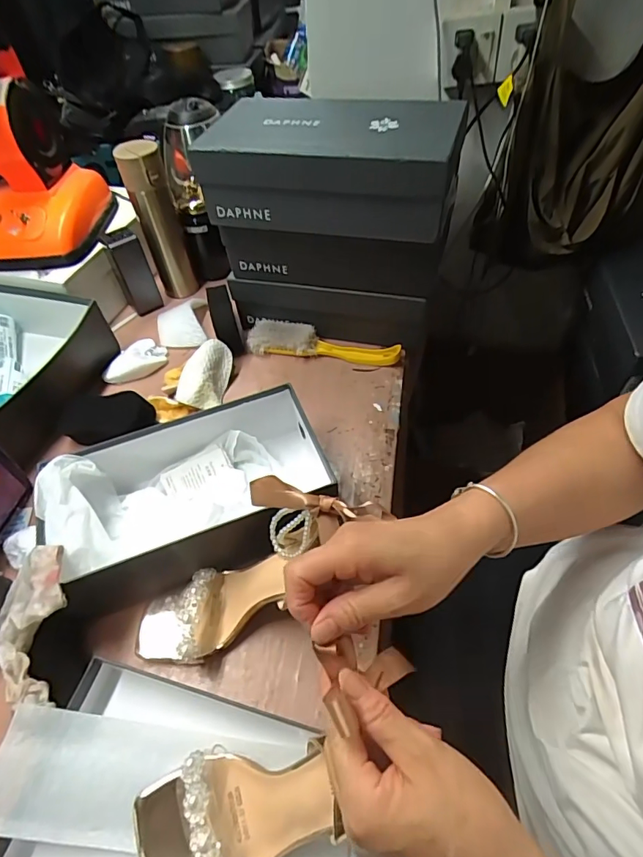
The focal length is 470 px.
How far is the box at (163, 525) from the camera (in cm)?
52.4
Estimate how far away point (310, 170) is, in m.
0.521
